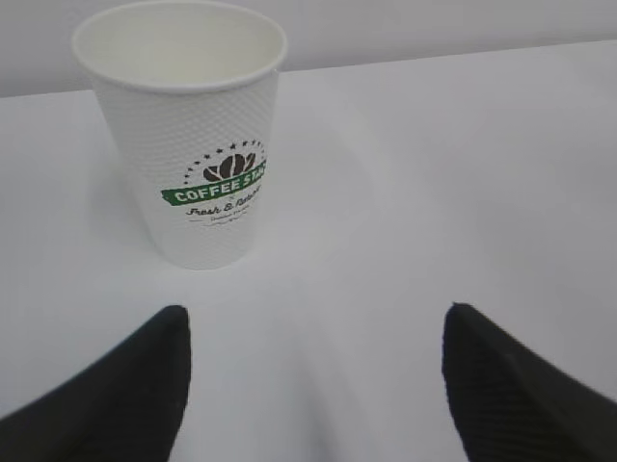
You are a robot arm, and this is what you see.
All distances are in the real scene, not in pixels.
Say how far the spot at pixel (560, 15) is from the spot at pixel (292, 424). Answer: 531 mm
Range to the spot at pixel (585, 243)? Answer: 293 mm
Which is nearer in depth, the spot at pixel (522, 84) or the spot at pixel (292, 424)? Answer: the spot at pixel (292, 424)
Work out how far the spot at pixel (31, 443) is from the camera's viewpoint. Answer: 65 mm
